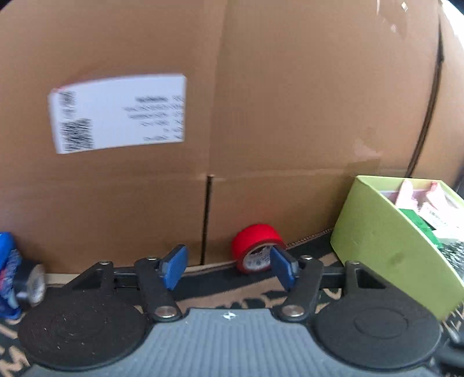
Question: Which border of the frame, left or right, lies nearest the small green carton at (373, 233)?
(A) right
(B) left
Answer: A

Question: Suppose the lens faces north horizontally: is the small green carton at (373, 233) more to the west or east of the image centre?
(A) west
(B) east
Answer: B

